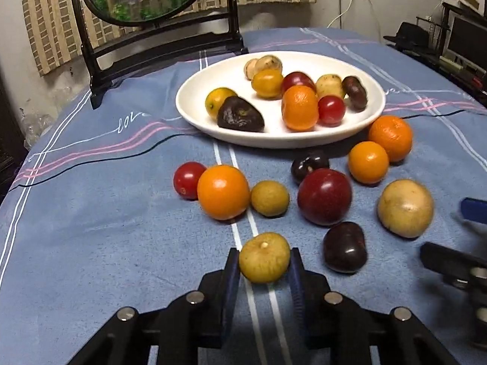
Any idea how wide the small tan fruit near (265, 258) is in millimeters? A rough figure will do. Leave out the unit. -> 25
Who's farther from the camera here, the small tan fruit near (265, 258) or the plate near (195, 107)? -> plate
